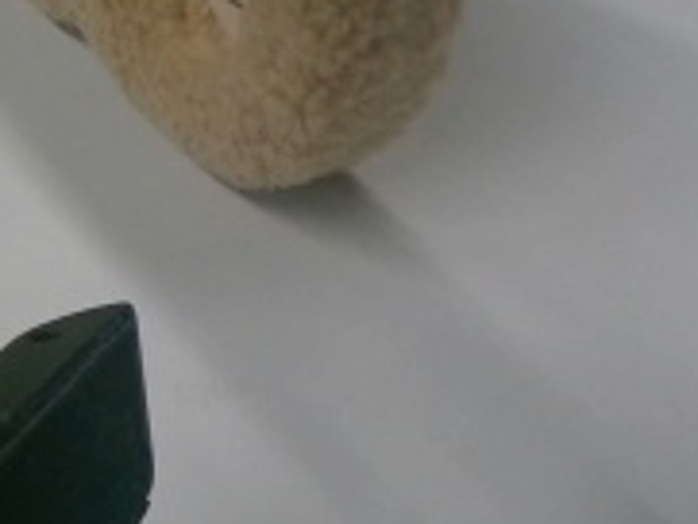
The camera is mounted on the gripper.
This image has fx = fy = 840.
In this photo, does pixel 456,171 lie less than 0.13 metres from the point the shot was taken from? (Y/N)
N
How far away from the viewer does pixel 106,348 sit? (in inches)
Around 3.4 inches.
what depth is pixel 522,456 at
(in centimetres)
About 14.0 centimetres.
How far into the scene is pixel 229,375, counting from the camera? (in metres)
Pixel 229,375 sits about 0.161 metres away.
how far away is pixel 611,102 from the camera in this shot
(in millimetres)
193 millimetres, roughly.
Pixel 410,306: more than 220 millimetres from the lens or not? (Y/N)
N
